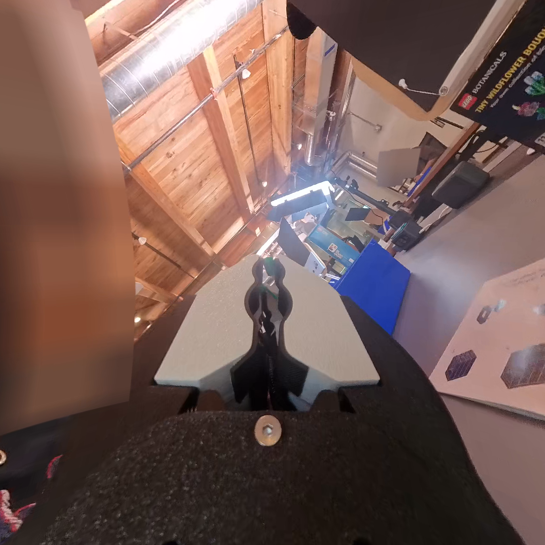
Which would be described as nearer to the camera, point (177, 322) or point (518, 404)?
point (177, 322)

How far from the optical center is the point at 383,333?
79 mm

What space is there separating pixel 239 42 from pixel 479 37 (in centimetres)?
356.6

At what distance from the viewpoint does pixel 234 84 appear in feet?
10.139

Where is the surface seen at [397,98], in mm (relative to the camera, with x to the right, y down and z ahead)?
(244, -341, 448)

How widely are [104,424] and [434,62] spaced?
1.869 feet

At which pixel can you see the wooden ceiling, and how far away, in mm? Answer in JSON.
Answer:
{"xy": [182, 153], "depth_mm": 3112}

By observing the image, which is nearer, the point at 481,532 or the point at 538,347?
the point at 481,532

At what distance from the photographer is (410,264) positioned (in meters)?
0.527

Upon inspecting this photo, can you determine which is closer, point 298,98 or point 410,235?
point 410,235

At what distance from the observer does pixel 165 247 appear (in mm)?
4037

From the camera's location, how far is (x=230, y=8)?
1.727 metres

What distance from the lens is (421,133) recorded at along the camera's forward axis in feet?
14.331

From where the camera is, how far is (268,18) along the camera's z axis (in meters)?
2.770

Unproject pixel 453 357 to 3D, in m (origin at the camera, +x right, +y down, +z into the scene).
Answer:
(0.146, 0.069, 0.185)

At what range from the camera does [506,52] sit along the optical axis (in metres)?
0.238

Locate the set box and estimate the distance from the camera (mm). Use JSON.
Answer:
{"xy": [507, 88], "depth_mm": 257}

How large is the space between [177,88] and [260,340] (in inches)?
132.00

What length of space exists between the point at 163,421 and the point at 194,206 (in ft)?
14.062
